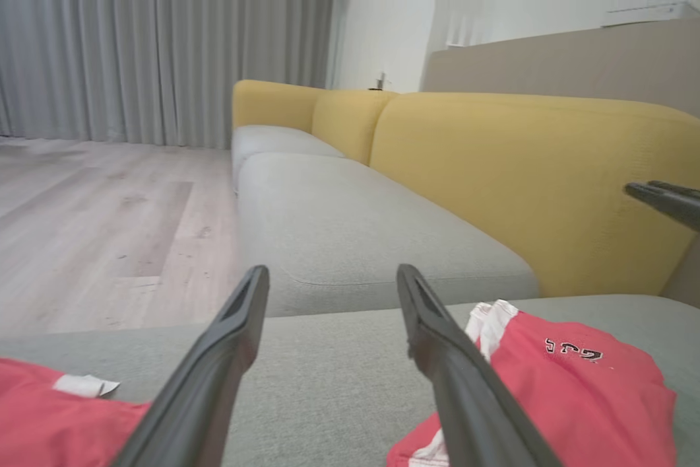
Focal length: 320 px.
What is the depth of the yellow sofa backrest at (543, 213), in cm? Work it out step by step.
Real size: about 44.6 cm
Edge pixels: (540, 285), (550, 96)
Size in pixels = sqrt((550 - 540)^2 + (285 - 96)^2) = 189 px
Distance from the camera = focal length * real size / size in pixels = 320 * 44.6 / 189 = 75.5 cm
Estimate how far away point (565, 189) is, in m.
0.65
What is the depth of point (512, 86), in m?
1.14
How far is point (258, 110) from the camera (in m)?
2.50
